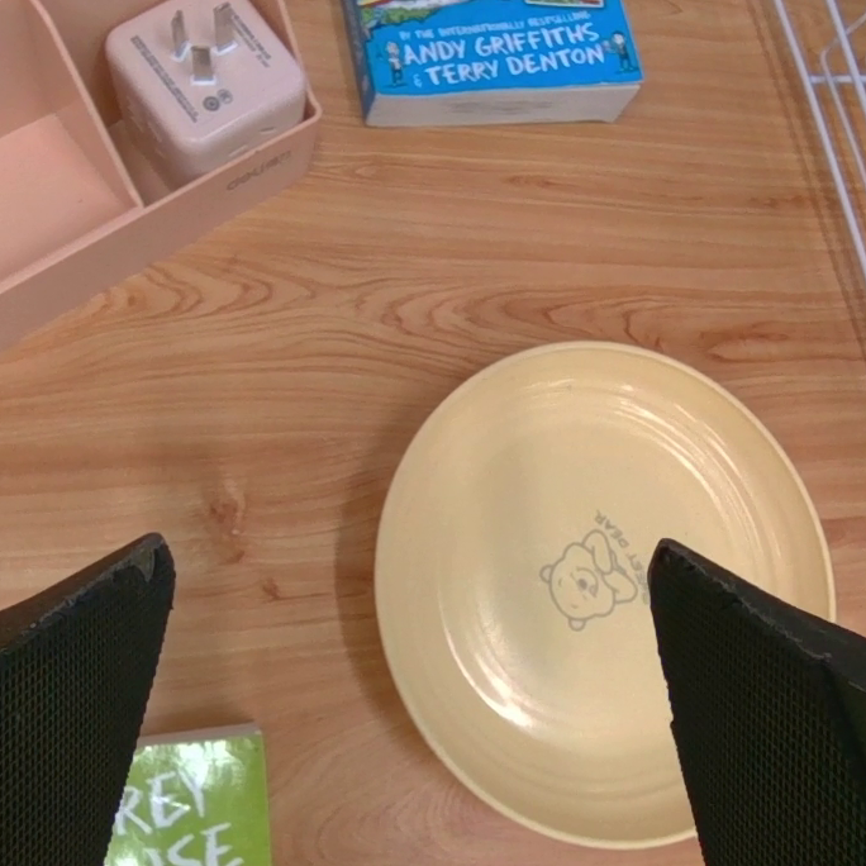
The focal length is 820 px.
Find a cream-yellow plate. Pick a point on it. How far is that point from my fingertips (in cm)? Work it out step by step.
Where the fingertips would meet: pixel (408, 558), depth ~ 14.9 cm
Cream-yellow plate: pixel (589, 453), depth ~ 36.0 cm
Forward = object depth - fingertip depth = 36.0 - 14.9 = 21.1 cm
Right of the fingertips ~ 7.8 cm
Down from the fingertips ~ -1.9 cm
Distance = sqrt(forward**2 + right**2 + down**2) = sqrt(21.1**2 + 7.8**2 + (-1.9)**2) = 22.6 cm
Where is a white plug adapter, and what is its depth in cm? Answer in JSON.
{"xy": [207, 74], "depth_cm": 29.6}
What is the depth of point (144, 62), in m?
0.293
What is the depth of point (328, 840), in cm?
30.4
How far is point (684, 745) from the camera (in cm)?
12.7
